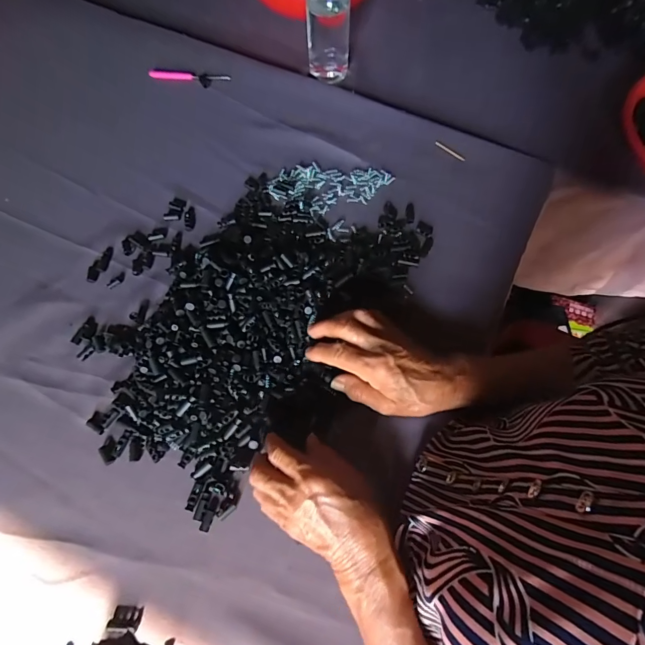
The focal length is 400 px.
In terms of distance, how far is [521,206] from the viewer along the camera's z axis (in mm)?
496

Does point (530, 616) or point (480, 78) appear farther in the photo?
point (480, 78)

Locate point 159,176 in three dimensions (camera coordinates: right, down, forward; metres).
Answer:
(-0.209, -0.187, 0.510)

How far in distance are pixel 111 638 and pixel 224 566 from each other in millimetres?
101

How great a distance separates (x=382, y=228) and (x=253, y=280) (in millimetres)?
170

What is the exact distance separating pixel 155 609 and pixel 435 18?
2.952ft

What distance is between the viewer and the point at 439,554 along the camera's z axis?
0.28 meters

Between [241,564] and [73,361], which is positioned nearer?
[241,564]

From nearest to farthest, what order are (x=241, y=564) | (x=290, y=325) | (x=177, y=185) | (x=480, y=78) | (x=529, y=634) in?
(x=529, y=634) < (x=241, y=564) < (x=290, y=325) < (x=177, y=185) < (x=480, y=78)

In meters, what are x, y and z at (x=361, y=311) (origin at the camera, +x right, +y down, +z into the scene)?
(0.038, -0.011, 0.382)

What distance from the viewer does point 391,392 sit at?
35.4 cm

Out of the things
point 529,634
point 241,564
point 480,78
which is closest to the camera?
point 529,634

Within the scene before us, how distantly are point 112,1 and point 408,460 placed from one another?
2.938ft

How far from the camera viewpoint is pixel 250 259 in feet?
1.44

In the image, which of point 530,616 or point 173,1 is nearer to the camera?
point 530,616

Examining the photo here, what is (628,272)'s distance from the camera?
632 millimetres

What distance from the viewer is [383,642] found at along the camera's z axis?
28.5 centimetres

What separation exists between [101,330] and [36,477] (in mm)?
151

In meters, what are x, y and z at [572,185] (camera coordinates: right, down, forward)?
(0.339, -0.185, 0.541)

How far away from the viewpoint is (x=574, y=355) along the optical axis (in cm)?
37.2

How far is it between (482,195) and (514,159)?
0.266 ft

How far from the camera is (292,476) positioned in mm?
318

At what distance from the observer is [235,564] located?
34.9cm
